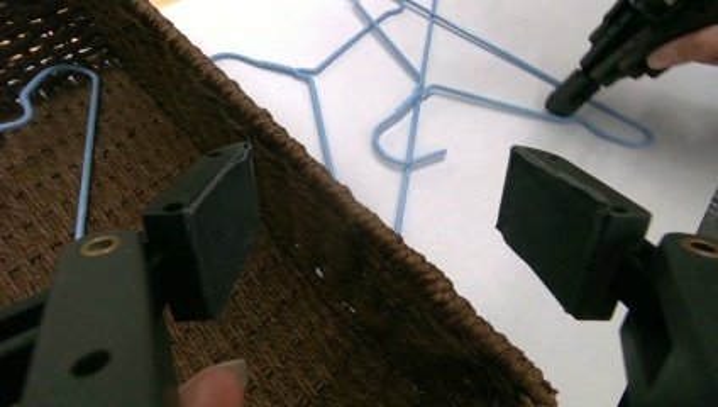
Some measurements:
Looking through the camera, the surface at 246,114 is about 15 centimeters away.
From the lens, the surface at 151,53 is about 21 centimeters away.
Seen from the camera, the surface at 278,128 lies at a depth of 15 centimeters.
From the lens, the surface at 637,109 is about 36 centimeters away.
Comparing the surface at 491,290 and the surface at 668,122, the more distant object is the surface at 668,122.
